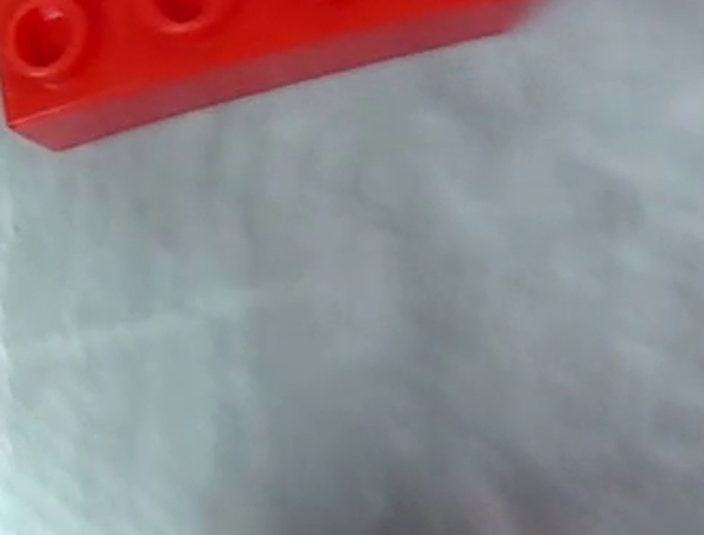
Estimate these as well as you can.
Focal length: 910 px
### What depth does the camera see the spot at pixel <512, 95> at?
4.5 inches

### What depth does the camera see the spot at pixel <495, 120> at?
4.5 inches

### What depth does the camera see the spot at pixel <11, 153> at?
4.5 inches

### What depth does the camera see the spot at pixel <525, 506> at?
4.5 inches

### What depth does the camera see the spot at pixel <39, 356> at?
4.4 inches

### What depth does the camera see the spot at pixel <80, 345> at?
4.4 inches

